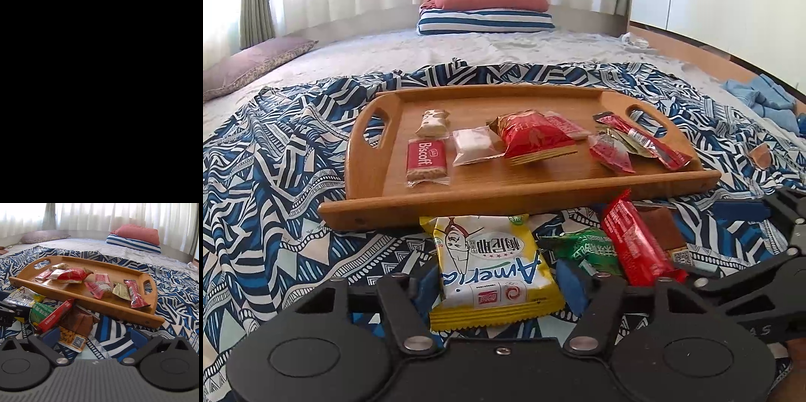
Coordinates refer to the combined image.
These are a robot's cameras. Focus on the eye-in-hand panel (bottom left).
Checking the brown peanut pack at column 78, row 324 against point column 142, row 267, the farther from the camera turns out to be point column 142, row 267.
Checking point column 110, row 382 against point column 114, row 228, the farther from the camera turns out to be point column 114, row 228.
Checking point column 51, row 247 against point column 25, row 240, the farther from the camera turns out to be point column 25, row 240.
